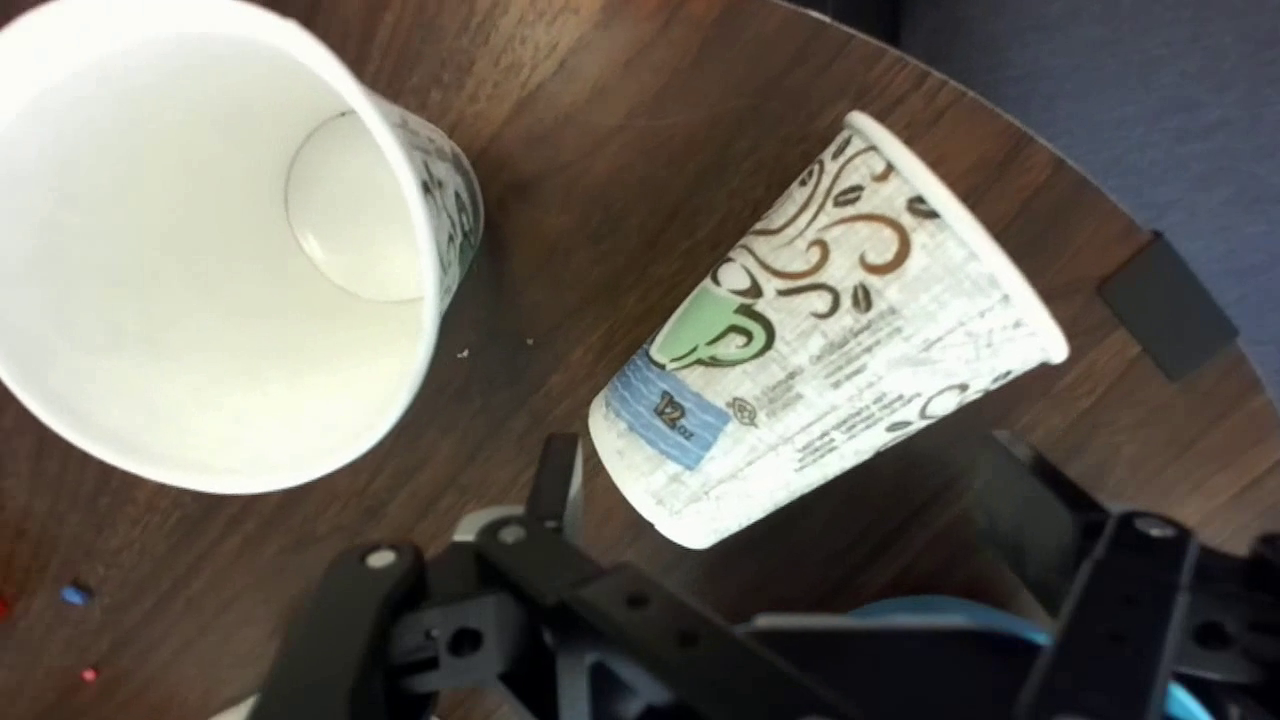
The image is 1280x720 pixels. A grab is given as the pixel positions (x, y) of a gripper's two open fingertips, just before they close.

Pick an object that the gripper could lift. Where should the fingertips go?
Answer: [[673, 255], [862, 470]]

